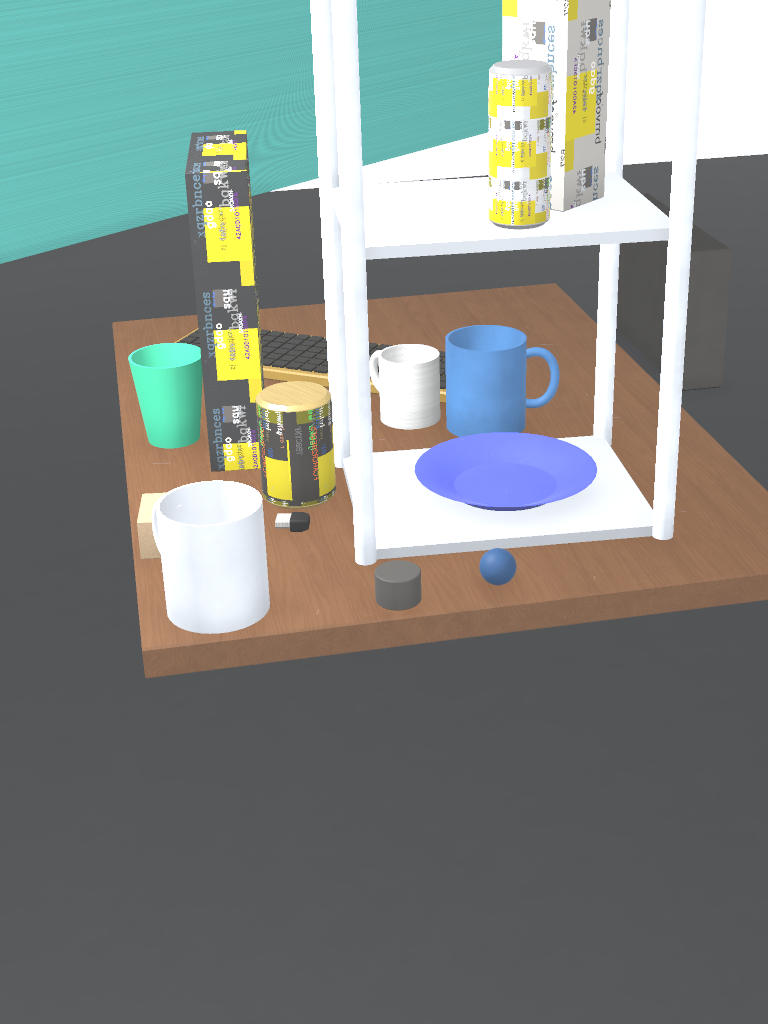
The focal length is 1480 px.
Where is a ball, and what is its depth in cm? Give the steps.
Pixel: (497, 566)
Endpoints: (484, 579), (510, 553)
Apparent size = sqrt((510 - 484)**2 + (579 - 553)**2) = 37 px
Real size ~ 3.2 cm
Distance = focal length * real size / apparent size = 1480 * 3.2 / 37 = 128.0 cm
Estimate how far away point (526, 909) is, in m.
2.084
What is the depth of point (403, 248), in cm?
124.1
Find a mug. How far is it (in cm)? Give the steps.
Pixel: (212, 556)
Endpoints: (205, 481), (216, 633)
Apparent size = sqrt((216 - 205)**2 + (633 - 481)**2) = 152 px
Real size ~ 13.5 cm
Distance = focal length * real size / apparent size = 1480 * 13.5 / 152 = 131.4 cm
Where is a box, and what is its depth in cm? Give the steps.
Pixel: (226, 294)
Endpoints: (214, 132), (237, 469)
Apparent size = sqrt((237 - 214)**2 + (469 - 132)**2) = 338 px
Real size ~ 35.6 cm
Distance = focal length * real size / apparent size = 1480 * 35.6 / 338 = 155.9 cm
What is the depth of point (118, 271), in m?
4.960
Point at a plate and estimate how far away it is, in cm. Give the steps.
Pixel: (505, 470)
Endpoints: (415, 471), (596, 471)
Apparent size = 596 - 415 = 181 px
Real size ~ 17.7 cm
Distance = focal length * real size / apparent size = 1480 * 17.7 / 181 = 144.7 cm
